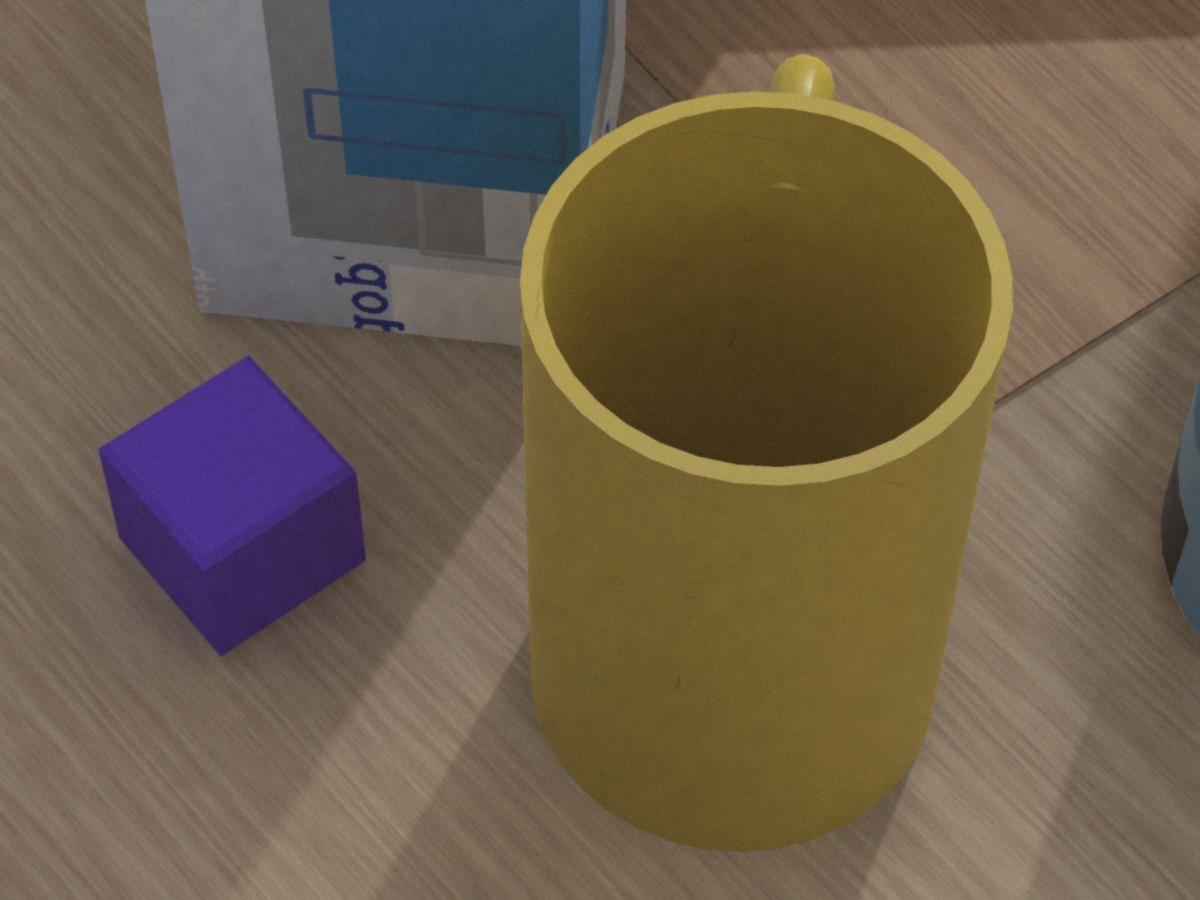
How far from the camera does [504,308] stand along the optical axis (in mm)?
549

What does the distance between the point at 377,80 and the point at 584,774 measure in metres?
0.120

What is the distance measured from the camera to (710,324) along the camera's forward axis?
19.33 inches

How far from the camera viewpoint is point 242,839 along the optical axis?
50.2cm

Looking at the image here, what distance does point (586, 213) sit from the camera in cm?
44.7

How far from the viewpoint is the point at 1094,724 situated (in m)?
0.515

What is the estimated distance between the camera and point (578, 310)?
464mm

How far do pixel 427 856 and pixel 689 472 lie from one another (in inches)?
4.65

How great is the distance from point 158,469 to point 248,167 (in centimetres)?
5.7

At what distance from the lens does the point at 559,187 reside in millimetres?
438

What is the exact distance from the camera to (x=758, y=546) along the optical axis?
1.386ft

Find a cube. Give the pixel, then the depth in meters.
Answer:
[234, 504], 0.502 meters

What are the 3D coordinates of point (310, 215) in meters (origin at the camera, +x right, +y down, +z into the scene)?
(-0.051, -0.041, 0.533)

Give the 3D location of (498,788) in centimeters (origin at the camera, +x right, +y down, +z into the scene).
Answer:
(-1.7, 5.7, 50.8)

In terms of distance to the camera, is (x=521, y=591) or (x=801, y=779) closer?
(x=801, y=779)

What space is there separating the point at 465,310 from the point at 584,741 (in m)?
0.096

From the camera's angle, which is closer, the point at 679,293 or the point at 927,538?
the point at 927,538

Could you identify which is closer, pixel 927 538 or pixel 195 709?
pixel 927 538
